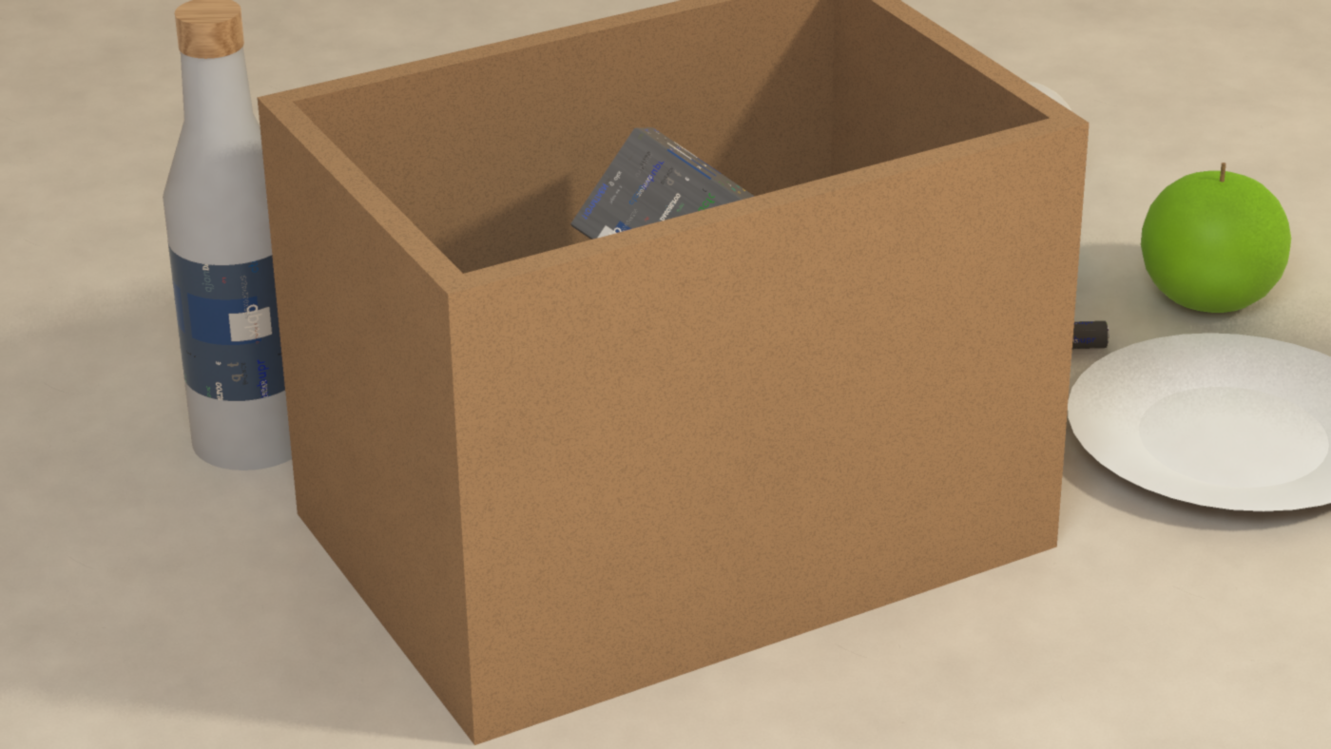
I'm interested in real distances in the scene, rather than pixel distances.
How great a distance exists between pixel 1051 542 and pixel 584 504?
26.2 centimetres

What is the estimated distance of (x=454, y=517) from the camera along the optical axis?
1.121 metres

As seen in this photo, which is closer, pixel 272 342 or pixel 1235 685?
pixel 1235 685

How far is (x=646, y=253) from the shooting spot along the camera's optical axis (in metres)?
1.098

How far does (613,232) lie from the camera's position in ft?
3.836

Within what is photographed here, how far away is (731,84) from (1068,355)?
8.35 inches

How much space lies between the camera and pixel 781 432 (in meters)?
1.177

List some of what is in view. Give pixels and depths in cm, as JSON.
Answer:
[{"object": "bottle", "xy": [223, 251], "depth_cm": 129.5}]

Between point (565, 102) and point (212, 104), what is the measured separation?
0.162 m

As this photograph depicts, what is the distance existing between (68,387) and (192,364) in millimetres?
120

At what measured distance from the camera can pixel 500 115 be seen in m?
1.262

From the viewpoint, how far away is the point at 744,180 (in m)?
1.348

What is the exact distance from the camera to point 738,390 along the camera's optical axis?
3.787 ft

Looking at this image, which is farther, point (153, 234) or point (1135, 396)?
point (153, 234)

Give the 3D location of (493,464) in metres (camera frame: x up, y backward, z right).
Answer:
(-0.036, -1.109, -0.069)

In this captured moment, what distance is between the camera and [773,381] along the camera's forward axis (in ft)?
3.811

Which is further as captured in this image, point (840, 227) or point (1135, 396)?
point (1135, 396)

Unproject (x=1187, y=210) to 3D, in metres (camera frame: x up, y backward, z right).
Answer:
(0.085, -1.443, 0.272)
